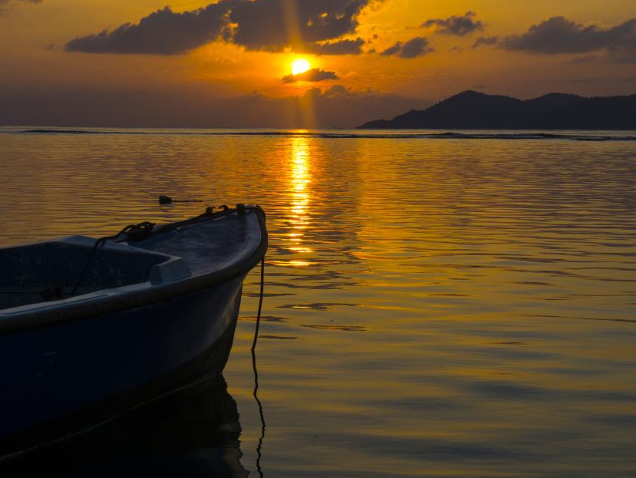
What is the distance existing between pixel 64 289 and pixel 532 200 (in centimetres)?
2553

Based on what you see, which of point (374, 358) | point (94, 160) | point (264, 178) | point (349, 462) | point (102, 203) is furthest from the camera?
point (94, 160)

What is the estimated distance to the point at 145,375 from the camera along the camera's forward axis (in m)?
9.27

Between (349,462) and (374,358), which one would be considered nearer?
(349,462)

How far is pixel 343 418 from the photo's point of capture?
916 cm

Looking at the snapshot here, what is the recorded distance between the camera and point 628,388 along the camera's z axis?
1014cm

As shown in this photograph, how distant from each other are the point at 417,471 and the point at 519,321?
5.98 meters

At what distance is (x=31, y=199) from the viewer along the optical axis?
33.6 m

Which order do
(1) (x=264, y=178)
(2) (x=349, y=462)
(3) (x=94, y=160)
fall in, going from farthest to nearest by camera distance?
(3) (x=94, y=160)
(1) (x=264, y=178)
(2) (x=349, y=462)

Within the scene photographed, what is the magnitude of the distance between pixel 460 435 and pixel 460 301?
20.5ft

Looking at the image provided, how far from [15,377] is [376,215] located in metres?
21.7

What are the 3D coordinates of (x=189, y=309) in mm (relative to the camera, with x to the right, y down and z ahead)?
(-1229, 671, 9639)

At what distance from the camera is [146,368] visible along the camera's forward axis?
9.24 metres

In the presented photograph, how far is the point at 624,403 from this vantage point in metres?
9.63

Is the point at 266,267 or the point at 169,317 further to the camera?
the point at 266,267

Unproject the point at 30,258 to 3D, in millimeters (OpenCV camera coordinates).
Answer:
(-3256, 223, 11420)

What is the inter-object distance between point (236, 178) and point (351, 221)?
82.1 ft

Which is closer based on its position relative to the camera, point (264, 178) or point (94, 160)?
point (264, 178)

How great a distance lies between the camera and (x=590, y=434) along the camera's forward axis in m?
8.71

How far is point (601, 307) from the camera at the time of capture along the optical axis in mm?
14521

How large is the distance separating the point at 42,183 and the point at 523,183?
21114 millimetres

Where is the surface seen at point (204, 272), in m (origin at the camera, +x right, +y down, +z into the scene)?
(-1.11, 0.33, 9.91)

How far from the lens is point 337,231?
24.7 meters
